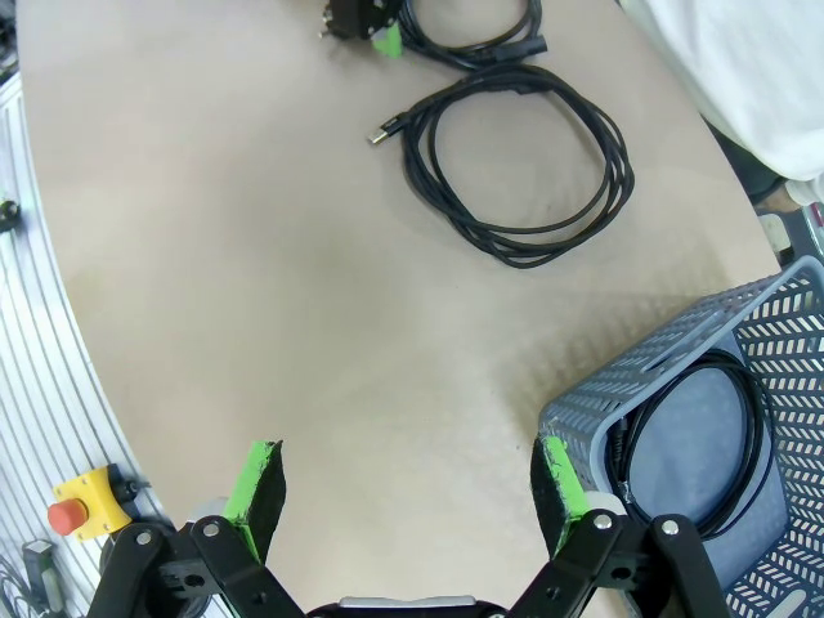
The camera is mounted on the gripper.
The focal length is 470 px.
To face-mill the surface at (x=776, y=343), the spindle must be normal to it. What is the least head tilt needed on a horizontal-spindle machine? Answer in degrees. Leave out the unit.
3
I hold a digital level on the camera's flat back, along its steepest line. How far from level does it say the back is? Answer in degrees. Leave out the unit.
5
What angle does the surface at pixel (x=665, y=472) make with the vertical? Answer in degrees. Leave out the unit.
90
